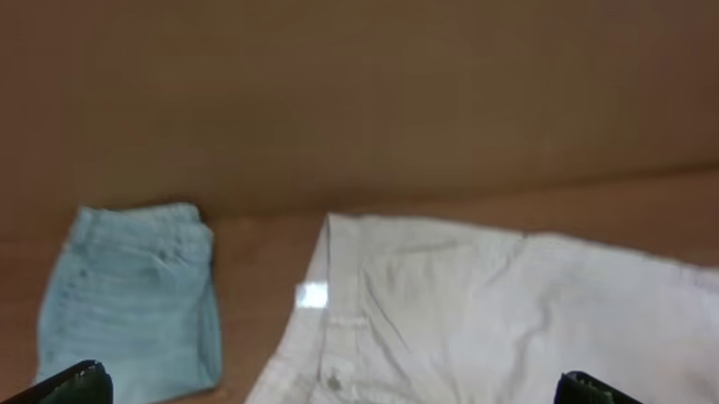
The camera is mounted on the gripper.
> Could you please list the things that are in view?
Light-blue garment, whitish garment, brown surfaces, dark gripper tips
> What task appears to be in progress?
Apparently handling or folding clothes
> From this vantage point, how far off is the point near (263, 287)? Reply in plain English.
The depth of the point near (263, 287) is 63 centimetres.
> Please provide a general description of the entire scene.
A folded light-blue garment lies on the left of a brown surface, and a larger whitish garment is spread on the right. A plain brown surface fills the upper part of the view. Two dark gripper tips are visible along the bottom edge, and the image is somewhat blurry.
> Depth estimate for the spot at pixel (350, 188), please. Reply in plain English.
The spot at pixel (350, 188) is at a depth of 66 centimetres.
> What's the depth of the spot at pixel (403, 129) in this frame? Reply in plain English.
The spot at pixel (403, 129) lies at roughly 56 centimetres from the camera.
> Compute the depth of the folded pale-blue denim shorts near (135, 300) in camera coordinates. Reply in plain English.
The camera is separated from the folded pale-blue denim shorts near (135, 300) by 59 centimetres.
